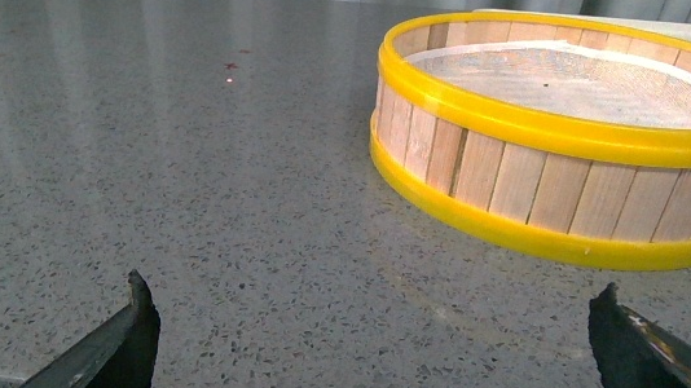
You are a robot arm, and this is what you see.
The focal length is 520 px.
remaining TCP advance to the yellow-rimmed steamer basket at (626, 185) (cm)	11.0
L/R of the yellow-rimmed steamer basket w.r.t. gripper	right
